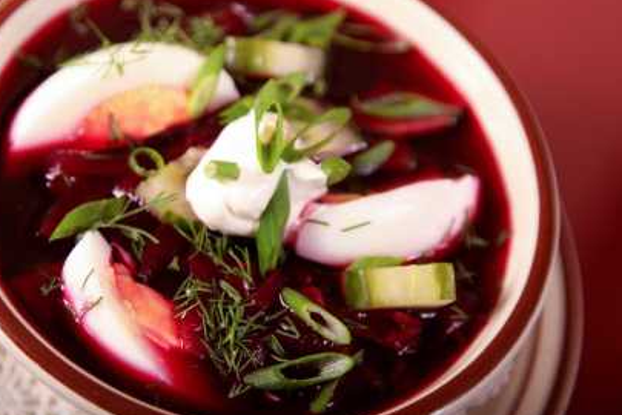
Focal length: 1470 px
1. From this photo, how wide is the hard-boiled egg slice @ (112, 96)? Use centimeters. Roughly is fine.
2 cm
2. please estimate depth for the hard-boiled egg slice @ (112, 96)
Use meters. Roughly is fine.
0.33 m
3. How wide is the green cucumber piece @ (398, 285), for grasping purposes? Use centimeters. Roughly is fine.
1 cm
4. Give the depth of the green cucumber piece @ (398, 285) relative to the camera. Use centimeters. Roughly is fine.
31 cm
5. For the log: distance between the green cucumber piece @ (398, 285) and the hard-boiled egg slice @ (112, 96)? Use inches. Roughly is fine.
3 in
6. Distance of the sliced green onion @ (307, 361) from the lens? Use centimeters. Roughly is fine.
30 cm
